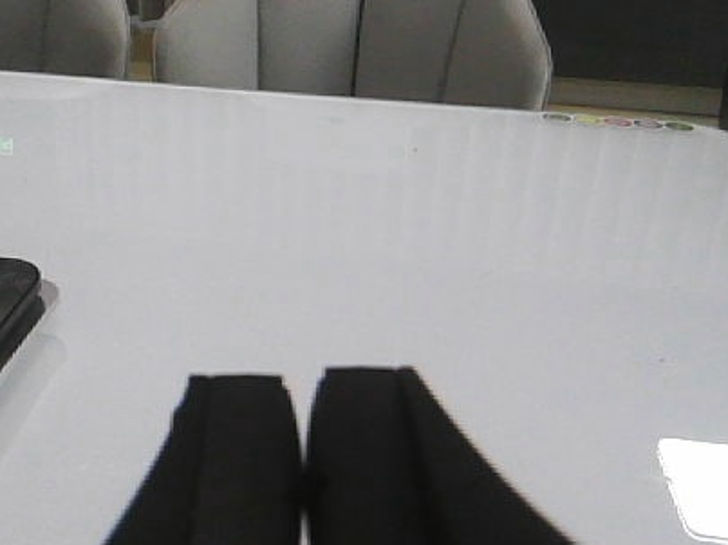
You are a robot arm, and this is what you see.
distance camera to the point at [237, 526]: 8.4 cm.
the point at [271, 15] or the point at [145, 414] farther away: The point at [271, 15].
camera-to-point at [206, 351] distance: 46.3 cm.
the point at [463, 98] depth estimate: 107.7 cm.
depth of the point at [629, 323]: 52.7 cm.
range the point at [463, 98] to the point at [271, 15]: 26.7 cm.
